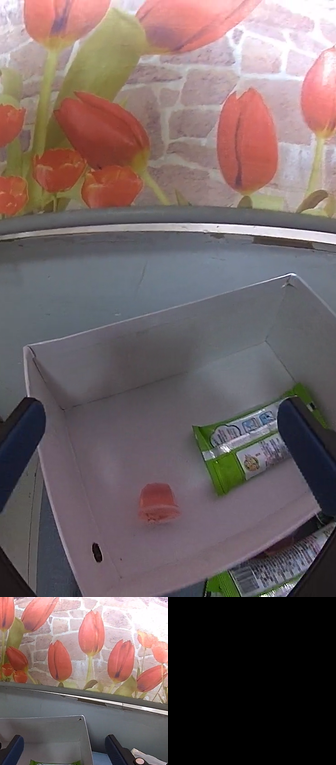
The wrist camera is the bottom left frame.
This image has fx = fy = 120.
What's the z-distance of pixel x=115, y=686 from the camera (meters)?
0.285 meters
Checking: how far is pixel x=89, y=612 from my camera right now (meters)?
0.229 meters
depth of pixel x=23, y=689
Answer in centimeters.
40.7 centimeters
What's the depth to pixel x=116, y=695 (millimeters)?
293 millimeters
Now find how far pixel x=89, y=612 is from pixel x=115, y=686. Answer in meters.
0.176 meters
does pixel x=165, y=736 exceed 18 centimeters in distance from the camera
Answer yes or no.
yes
